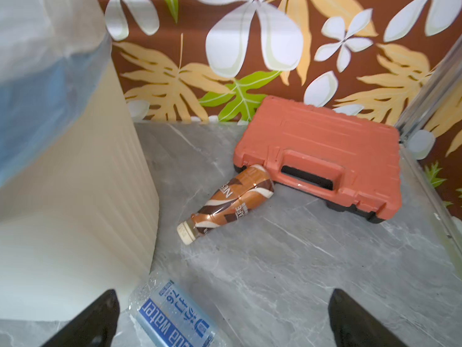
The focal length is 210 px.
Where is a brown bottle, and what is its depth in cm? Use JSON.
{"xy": [241, 195], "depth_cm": 31.6}
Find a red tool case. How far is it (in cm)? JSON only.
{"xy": [330, 153], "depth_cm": 35.8}
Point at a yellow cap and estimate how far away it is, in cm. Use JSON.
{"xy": [183, 230], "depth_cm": 31.4}
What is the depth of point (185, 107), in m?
0.51
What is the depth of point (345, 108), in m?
0.49
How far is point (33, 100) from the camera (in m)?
0.09
